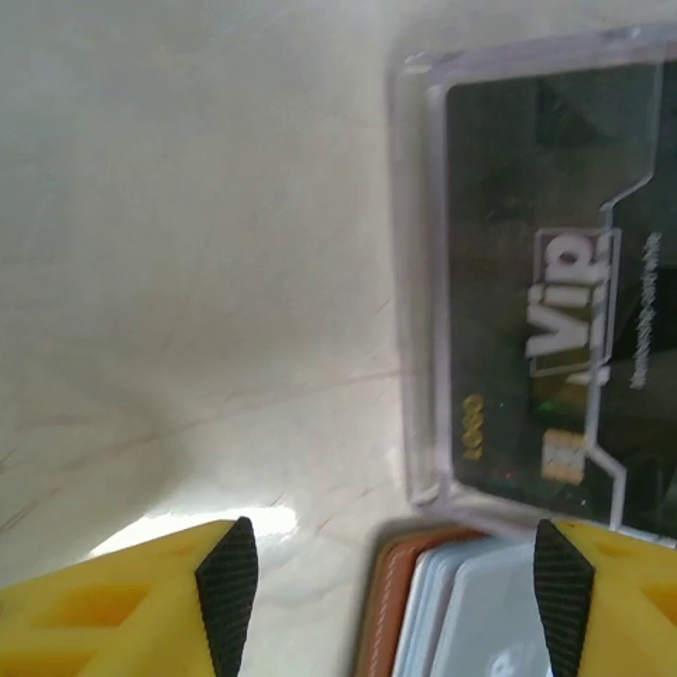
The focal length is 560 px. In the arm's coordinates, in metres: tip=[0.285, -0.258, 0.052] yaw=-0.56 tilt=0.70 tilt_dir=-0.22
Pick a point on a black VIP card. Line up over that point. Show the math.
Black VIP card: at (597, 281)
Spot straight below the gripper: (294, 475)
Offset right in the picture ~ 0.048 m
Offset up in the picture ~ 0.042 m
Picture right, in the arm's axes = (cos(yaw), sin(yaw)) = (cos(-0.56), sin(-0.56)) = (0.847, -0.531)
Picture up, in the arm's axes = (-sin(yaw), cos(yaw)) = (0.531, 0.847)
Move = offset right * picture right + offset up * picture up = 0.048 * (0.847, -0.531) + 0.042 * (0.531, 0.847) = (0.063, 0.010) m
New position = tip + move = (0.285, -0.258) + (0.063, 0.010) = (0.348, -0.248) m
Distance to move = sqrt(0.063**2 + 0.010**2) = 0.064 m
Lined up before the move (within 0.02 m)? 0.064 >= 0.02, so no
